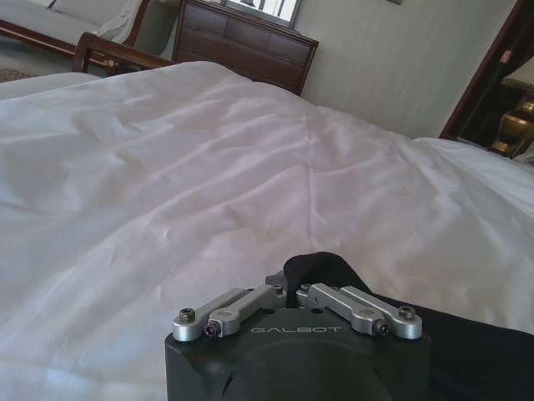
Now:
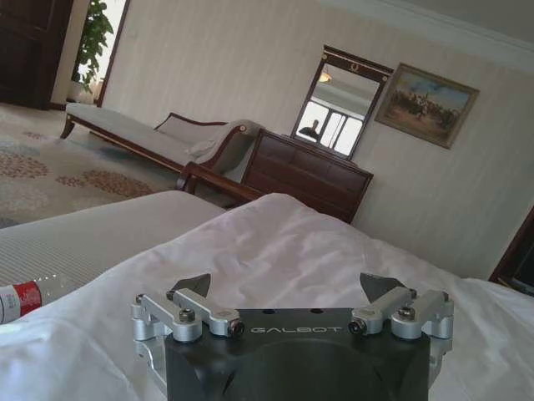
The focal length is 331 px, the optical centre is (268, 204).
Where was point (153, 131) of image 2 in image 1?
[47, 10]
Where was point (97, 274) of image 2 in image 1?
out of view
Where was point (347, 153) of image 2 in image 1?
[288, 19]
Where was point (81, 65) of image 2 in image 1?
out of view
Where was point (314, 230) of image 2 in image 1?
[247, 95]
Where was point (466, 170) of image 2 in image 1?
[417, 28]
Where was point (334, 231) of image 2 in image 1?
[271, 97]
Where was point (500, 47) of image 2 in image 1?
out of view
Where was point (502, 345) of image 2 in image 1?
[454, 191]
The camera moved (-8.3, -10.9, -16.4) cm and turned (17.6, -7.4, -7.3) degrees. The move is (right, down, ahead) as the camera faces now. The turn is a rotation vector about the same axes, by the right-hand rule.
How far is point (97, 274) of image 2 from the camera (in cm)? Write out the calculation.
Same point in image 1: out of view, so can't triangulate
Depth by eye ≈ 79.8 cm
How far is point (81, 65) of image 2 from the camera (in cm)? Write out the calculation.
Same point in image 1: out of view, so can't triangulate
Depth by eye ≈ 446.6 cm
